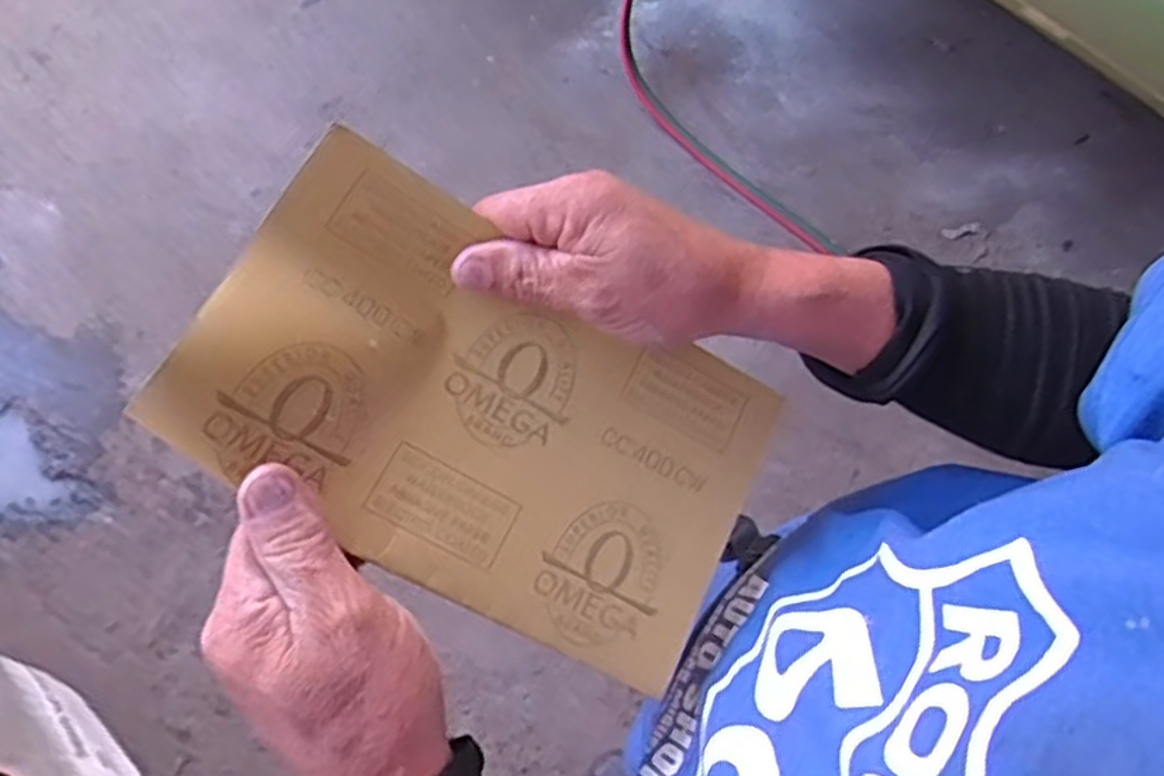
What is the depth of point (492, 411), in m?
0.329
